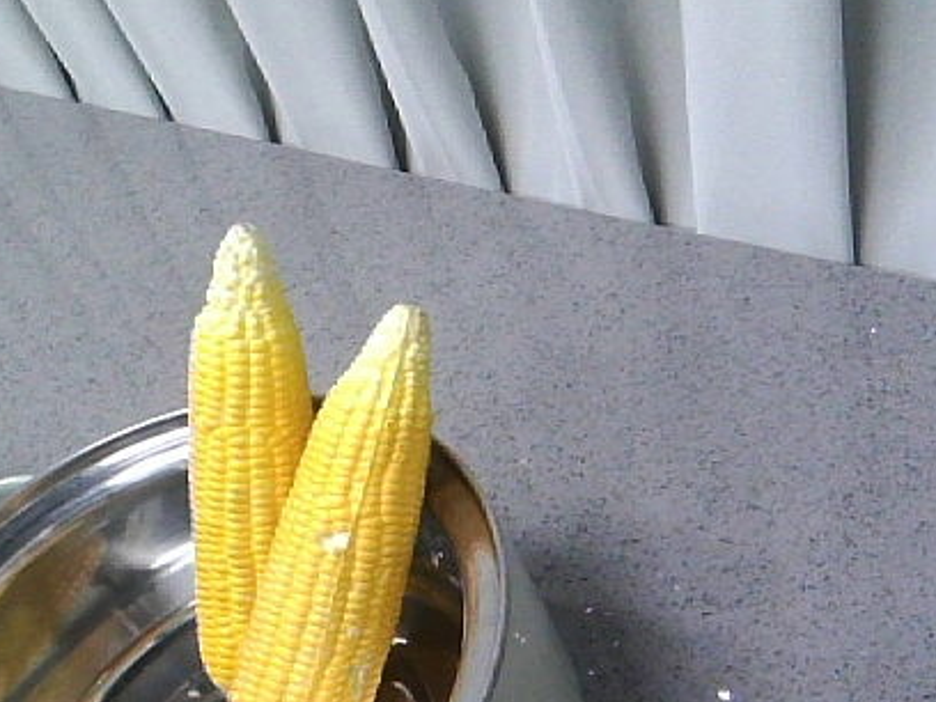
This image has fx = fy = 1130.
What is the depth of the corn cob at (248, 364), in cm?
40.0
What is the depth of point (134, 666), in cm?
47.2
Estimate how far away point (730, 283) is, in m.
0.65
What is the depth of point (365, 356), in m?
0.38
